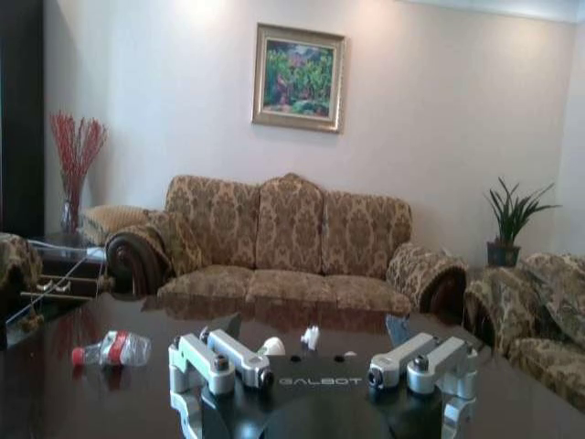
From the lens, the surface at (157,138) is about 108.1in away.
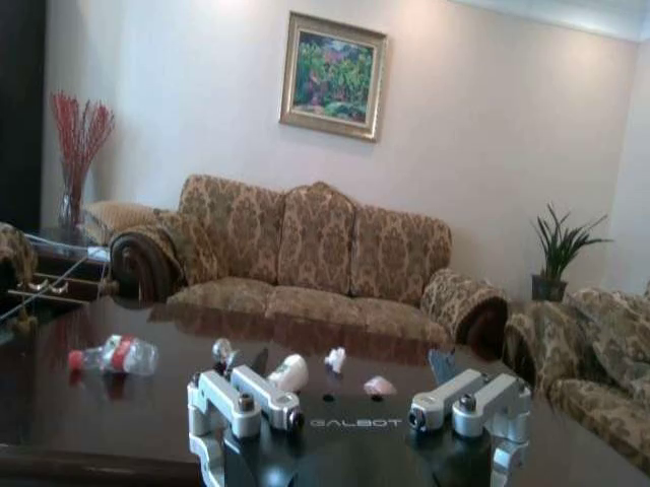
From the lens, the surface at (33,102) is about 98.8in away.
